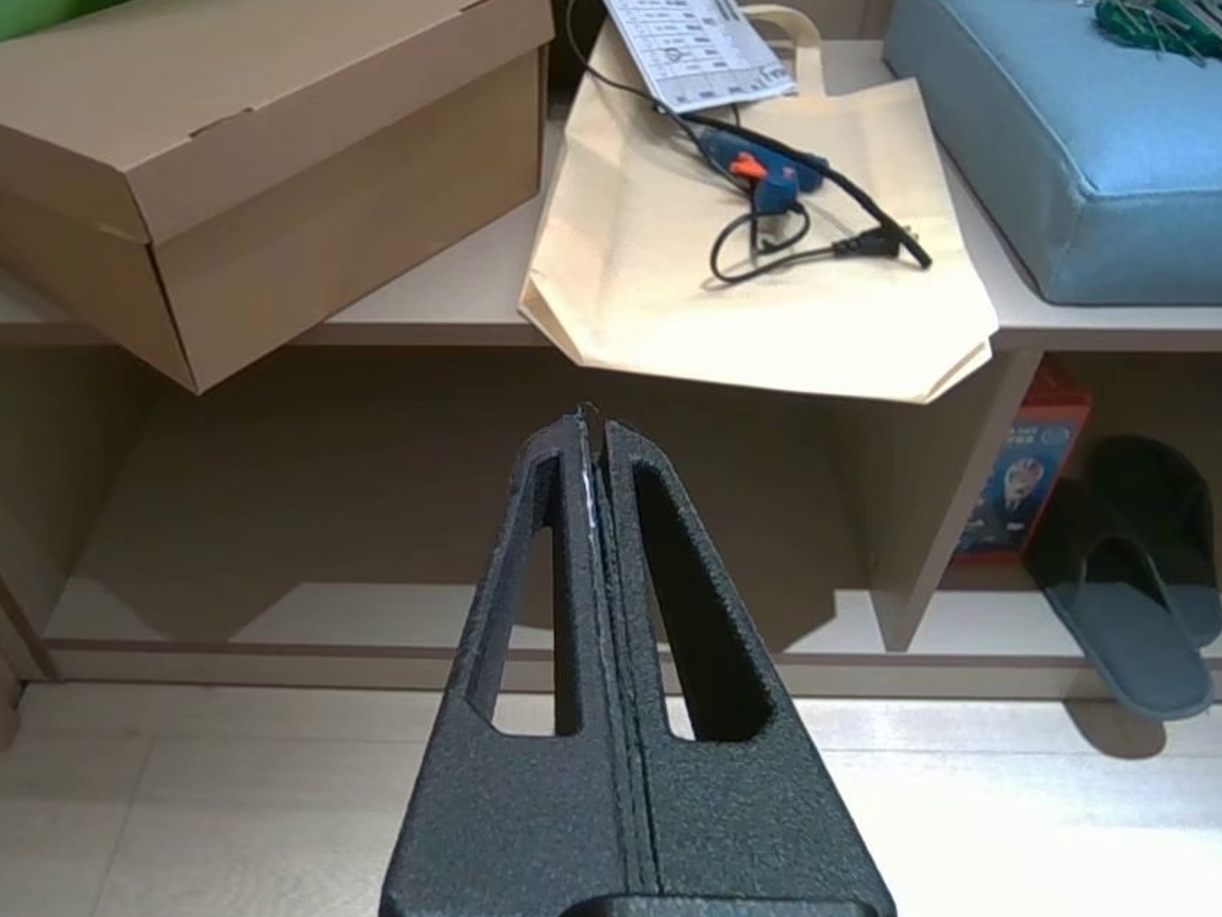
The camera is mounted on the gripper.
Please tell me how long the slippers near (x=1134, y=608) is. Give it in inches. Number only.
8.6
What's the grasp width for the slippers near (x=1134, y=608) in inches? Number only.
3.6
